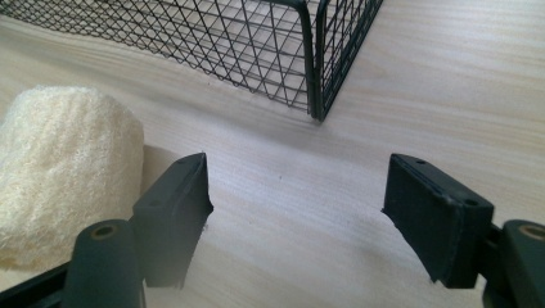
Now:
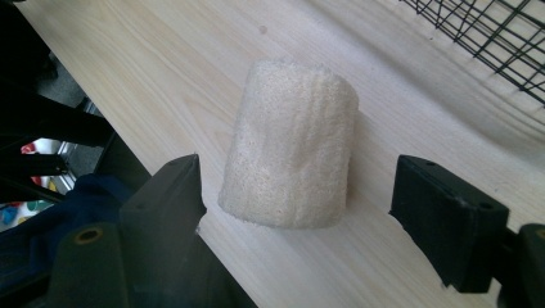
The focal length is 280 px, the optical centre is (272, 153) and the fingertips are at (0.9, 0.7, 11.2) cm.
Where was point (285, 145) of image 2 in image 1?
[29, 146]
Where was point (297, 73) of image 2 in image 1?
[57, 91]
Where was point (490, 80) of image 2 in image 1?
[252, 100]
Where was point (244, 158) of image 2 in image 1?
out of view
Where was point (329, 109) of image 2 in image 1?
[89, 115]
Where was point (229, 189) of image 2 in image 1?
out of view
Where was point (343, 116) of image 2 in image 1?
[110, 124]
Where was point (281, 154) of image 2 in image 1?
[21, 154]
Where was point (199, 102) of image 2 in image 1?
out of view
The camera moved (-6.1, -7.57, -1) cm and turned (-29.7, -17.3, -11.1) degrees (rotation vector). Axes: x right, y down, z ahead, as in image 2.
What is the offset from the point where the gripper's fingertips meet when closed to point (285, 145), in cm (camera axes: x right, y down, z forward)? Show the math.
Match in image 1: (29, 146)
Lens distortion: small
Corrected for the turn = (29, 146) rotated by (29.7, 17.3, 11.1) degrees = (140, -40)
Shift in y = -40 - 145 = -185 px
Pixels from centre = -40 - 153 = -193 px
Depth = (focal length × move down - pixels from centre × move ahead) / shift = (280 × (-7.57) - (-193) × (-1)) / (-185) = (-2119.6 - 193) / (-185) = -2312.6 / (-185) = 12.5 cm
Right of the camera = (x - centre x) × depth / focal length = (285 - 272) × 12.5 / 280 = 0.6 cm
Down from the camera = (y - centre y) × depth / focal length = (145 - 153) × 12.5 / 280 = -0.4 cm
From the fingertips = (right, down, depth) - fingertips = (0.6, -0.4, 12.5) - (0.9, 0.7, 11.2) = (-0.3, -1.1, 1.3) cm
Between the fingers? no
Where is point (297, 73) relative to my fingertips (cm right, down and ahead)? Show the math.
Match in image 1: (57, 91)
Lens distortion: small
Corrected for the turn = (57, 91) rotated by (29.7, 17.3, 11.1) degrees = (157, -111)
Shift in y = -111 - 73 = -184 px
Pixels from centre = -111 - 153 = -264 px
Depth = (focal length × move down - pixels from centre × move ahead) / shift = (280 × (-7.57) - (-264) × (-1)) / (-184) = (-2119.6 - 264) / (-184) = -2383.6 / (-184) = 13.0 cm
Right of the camera = (x - centre x) × depth / focal length = (297 - 272) × 13.0 / 280 = 1.2 cm
Down from the camera = (y - centre y) × depth / focal length = (73 - 153) × 13.0 / 280 = -3.7 cm
From the fingertips = (right, down, depth) - fingertips = (1.2, -3.7, 13.0) - (0.9, 0.7, 11.2) = (0.3, -4.4, 1.8) cm
Between the fingers? no
